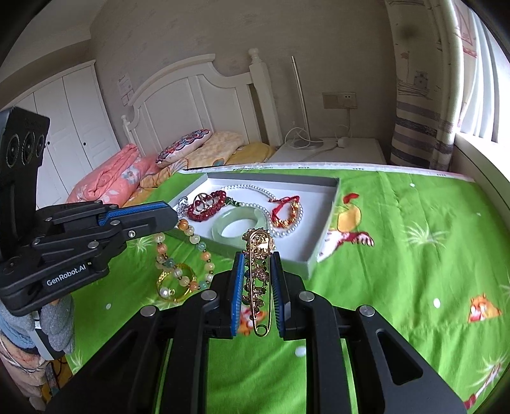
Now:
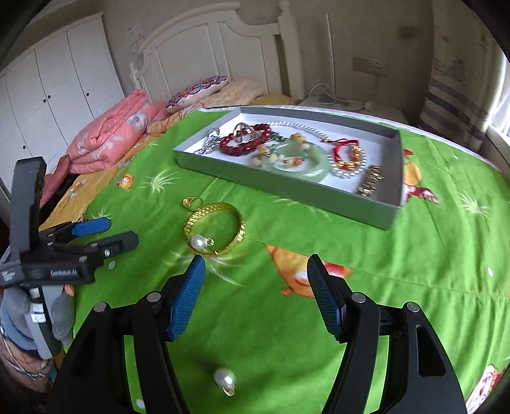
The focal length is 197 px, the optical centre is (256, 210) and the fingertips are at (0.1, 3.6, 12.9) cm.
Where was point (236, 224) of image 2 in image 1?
[190, 279]
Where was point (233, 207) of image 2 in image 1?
[189, 267]
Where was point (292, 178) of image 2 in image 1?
[230, 244]
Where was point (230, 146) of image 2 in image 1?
[194, 213]
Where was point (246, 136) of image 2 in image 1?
[204, 205]
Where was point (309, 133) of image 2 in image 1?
[261, 194]
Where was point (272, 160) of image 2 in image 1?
[220, 228]
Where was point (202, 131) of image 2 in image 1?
[177, 197]
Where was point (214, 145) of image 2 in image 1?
[183, 211]
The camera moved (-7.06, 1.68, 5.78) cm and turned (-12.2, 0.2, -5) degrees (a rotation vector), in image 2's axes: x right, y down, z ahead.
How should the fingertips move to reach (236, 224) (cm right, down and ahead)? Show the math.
In image 1: (190, 279)
Lens distortion: too large to triangulate
Depth ≈ 18.7 cm
Right of the camera = (x − centre x) × depth / focal length = (236 − 256) × 18.7 / 197 = -1.9 cm
Down from the camera = (y − centre y) × depth / focal length = (224 − 210) × 18.7 / 197 = 1.3 cm
Offset = (right, down, depth) − fingertips = (-1.9, 1.3, 18.7) − (0.1, 3.6, 12.9) = (-2.0, -2.3, 5.8) cm
Would closing now pinch that exact spot? no
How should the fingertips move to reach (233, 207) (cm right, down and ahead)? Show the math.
In image 1: (189, 267)
Lens distortion: too large to triangulate
Depth ≈ 19.4 cm
Right of the camera = (x − centre x) × depth / focal length = (233 − 256) × 19.4 / 197 = -2.3 cm
Down from the camera = (y − centre y) × depth / focal length = (207 − 210) × 19.4 / 197 = -0.3 cm
Offset = (right, down, depth) − fingertips = (-2.3, -0.3, 19.4) − (0.1, 3.6, 12.9) = (-2.4, -3.9, 6.5) cm
Would closing now pinch that exact spot? no
